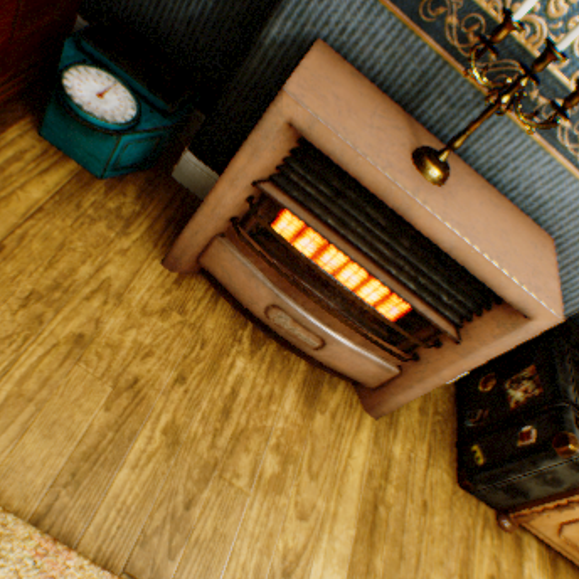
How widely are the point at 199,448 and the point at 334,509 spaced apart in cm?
61

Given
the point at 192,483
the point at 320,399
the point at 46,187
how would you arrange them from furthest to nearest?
the point at 320,399 → the point at 46,187 → the point at 192,483

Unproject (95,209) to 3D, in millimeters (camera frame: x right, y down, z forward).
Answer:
(-809, -326, 2186)

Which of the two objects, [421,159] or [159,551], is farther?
[421,159]

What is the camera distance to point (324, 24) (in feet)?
6.77

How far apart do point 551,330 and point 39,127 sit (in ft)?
8.15

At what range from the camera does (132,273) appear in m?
2.11

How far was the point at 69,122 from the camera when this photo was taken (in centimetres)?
216

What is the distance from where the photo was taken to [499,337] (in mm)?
2043

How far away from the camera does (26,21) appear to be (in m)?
2.09

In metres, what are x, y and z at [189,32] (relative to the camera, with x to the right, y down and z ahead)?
(-0.47, -1.15, 2.52)

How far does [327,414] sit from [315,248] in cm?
71

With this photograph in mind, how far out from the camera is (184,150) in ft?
9.06

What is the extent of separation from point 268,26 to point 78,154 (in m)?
0.91

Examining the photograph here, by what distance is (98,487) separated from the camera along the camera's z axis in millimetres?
1557

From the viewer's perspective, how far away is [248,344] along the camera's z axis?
2276 millimetres

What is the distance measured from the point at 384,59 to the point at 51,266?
1423mm

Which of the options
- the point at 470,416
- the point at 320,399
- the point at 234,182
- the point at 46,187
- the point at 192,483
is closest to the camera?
the point at 192,483

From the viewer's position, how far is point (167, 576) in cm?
153

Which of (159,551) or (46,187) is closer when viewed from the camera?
(159,551)

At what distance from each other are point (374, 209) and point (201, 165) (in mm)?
948

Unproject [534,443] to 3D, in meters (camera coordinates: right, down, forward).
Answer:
(1.00, 0.65, 2.33)

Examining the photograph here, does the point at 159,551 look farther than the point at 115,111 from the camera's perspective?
No
